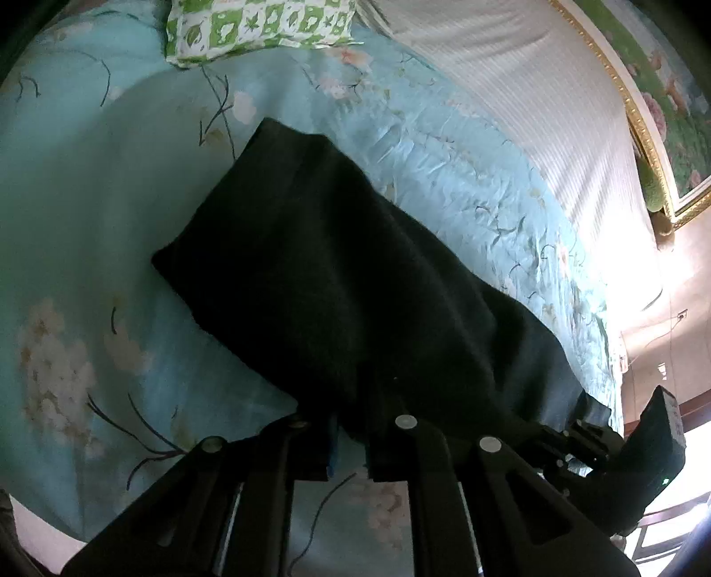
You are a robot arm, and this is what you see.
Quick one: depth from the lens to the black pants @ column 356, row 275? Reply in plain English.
I'd say 0.144 m.
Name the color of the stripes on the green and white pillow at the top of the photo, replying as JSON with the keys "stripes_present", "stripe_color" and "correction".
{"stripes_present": false, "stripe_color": null, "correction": "The green and white pillow has a checkered pattern with small figures, not stripes."}
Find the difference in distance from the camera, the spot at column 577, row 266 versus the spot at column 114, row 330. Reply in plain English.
Looks like 0.438 m.
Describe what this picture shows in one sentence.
A black two-fingered gripper reaches toward a dark garment lying on a light blue floral bedspread, with a green and white pillow at the top and part of a gold-framed picture at the upper right.
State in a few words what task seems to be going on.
Folding a dark garment on a bed
